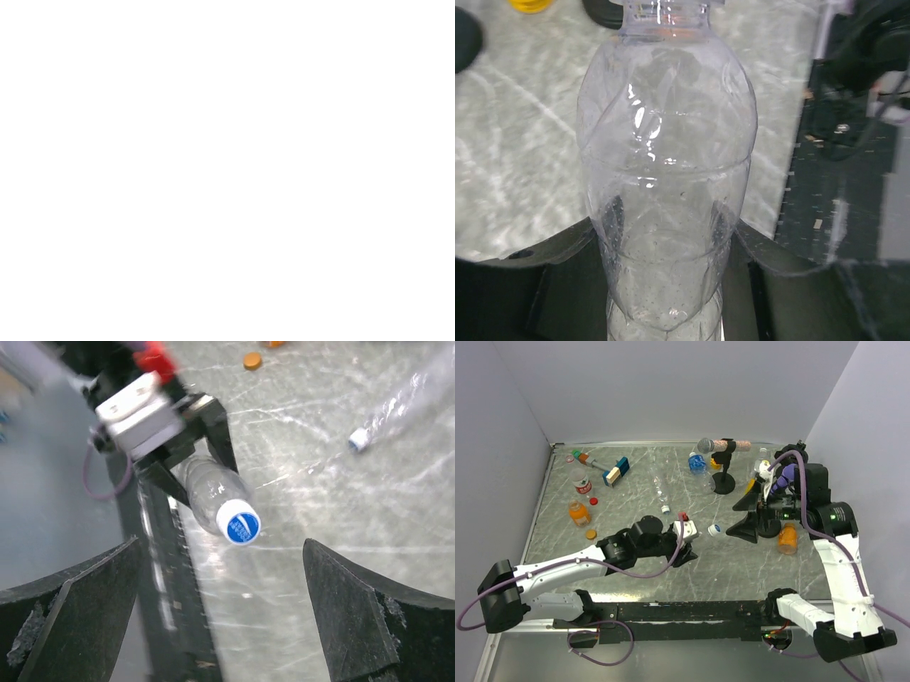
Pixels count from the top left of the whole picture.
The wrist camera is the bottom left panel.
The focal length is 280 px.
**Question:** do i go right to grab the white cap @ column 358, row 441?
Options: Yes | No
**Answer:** Yes

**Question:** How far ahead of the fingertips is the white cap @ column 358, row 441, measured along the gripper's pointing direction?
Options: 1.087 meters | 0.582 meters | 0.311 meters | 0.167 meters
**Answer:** 0.311 meters

